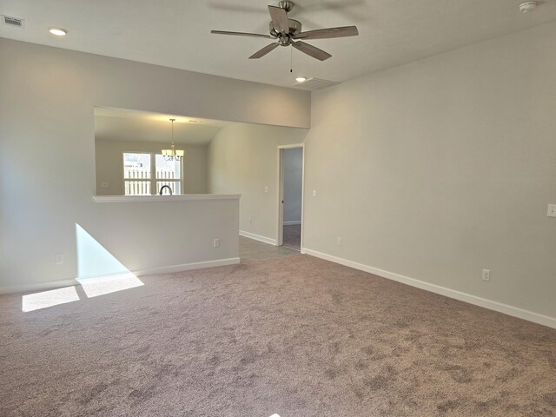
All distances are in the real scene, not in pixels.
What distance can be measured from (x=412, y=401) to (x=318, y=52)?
2.76 m

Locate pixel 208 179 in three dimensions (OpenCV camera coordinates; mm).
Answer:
(-1996, -831, 9766)

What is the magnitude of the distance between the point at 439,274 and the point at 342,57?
9.47ft

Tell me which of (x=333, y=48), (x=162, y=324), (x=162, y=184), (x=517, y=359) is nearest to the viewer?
(x=517, y=359)

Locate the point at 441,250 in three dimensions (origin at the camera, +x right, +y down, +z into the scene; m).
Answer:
(1.97, 0.51, 4.12)

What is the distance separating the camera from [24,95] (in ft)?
12.6

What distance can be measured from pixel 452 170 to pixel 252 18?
2743 mm

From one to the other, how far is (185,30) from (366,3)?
68.8 inches

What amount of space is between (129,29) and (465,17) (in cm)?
315

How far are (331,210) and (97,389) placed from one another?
4201 millimetres

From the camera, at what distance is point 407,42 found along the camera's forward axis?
3654 millimetres

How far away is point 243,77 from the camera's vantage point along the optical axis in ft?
16.6

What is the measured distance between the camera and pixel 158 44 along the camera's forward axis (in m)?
3.78

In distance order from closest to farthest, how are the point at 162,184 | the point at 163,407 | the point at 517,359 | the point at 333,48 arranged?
the point at 163,407 < the point at 517,359 < the point at 333,48 < the point at 162,184

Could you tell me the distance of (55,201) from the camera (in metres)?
4.06

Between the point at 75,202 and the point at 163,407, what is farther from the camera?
the point at 75,202

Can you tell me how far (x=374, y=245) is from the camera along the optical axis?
4953 millimetres

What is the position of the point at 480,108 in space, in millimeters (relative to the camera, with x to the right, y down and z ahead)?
(2183, -1080, 3682)

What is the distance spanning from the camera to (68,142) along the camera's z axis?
4.09m

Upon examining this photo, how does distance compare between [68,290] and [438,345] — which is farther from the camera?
[68,290]

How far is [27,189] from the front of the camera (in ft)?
12.8

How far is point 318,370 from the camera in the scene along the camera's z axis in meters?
2.45

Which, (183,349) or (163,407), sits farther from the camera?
(183,349)
